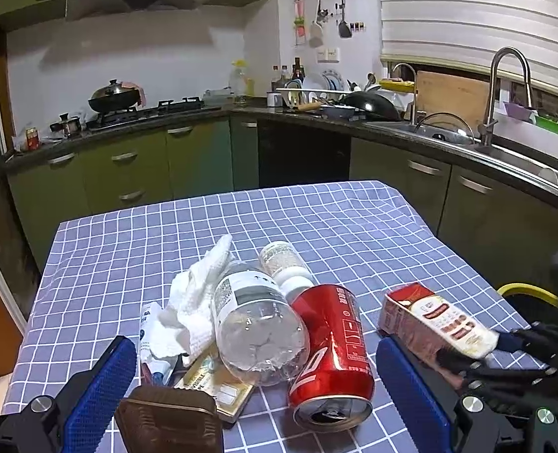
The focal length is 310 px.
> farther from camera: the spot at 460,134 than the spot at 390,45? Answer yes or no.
No.
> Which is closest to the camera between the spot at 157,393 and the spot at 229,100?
spot at 157,393
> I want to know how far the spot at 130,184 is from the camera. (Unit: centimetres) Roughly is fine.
146
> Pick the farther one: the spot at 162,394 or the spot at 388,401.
spot at 388,401
